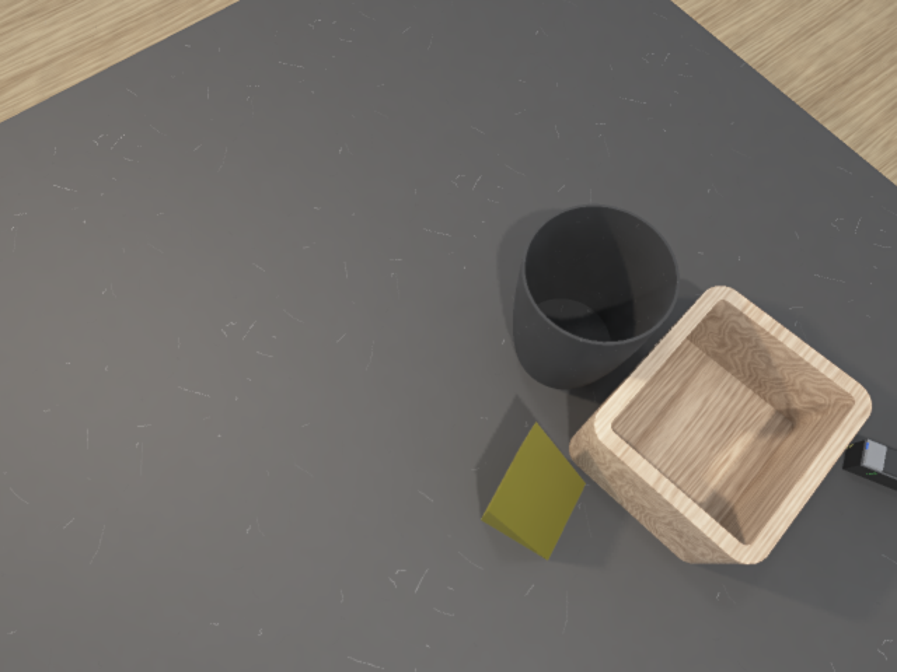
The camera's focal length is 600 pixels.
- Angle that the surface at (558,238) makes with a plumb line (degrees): 1°
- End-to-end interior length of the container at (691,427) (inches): 3.7 inches
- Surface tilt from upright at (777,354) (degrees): 0°
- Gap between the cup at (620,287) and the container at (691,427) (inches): 0.2 inches
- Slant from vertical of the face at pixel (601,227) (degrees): 1°
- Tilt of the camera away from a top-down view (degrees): 21°
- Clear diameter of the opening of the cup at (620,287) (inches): 2.8 inches
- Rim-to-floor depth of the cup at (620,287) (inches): 3.7 inches
